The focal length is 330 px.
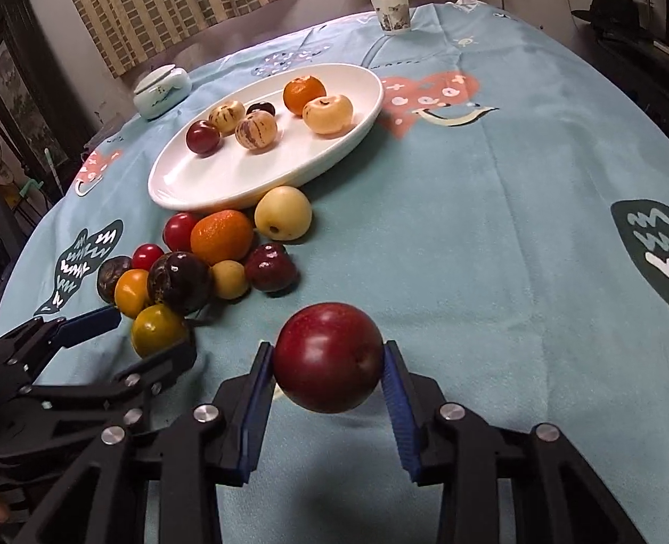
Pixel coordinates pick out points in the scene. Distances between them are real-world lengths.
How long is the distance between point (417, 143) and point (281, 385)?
0.731ft

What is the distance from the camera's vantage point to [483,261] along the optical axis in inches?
6.70

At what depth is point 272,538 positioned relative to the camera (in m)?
0.109

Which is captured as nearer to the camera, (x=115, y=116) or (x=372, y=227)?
(x=372, y=227)

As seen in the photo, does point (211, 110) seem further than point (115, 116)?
No

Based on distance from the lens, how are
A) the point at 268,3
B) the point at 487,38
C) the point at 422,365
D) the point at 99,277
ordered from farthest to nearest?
the point at 268,3, the point at 487,38, the point at 99,277, the point at 422,365

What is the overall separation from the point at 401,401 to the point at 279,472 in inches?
3.31

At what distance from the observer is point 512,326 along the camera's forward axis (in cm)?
14.2

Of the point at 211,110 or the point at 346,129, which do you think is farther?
the point at 211,110

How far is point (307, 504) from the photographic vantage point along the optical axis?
118 millimetres

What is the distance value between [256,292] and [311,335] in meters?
0.111

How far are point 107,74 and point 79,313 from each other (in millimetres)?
1579

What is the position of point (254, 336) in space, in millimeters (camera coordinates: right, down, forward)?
(-47, 38, 187)

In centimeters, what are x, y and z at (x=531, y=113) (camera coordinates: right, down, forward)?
(17.8, -14.1, 23.0)

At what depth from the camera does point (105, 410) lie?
0.337ft

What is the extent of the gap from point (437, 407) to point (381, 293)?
0.104m

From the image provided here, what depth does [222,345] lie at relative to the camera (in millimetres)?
188

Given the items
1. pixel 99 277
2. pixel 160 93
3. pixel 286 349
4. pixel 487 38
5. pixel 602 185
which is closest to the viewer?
pixel 286 349

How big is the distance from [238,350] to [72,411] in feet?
0.342

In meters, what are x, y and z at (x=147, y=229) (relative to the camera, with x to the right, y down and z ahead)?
(-0.193, -0.044, 0.297)

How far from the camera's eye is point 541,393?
11.8cm

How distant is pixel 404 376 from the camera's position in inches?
3.69

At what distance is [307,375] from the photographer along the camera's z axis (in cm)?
10.1
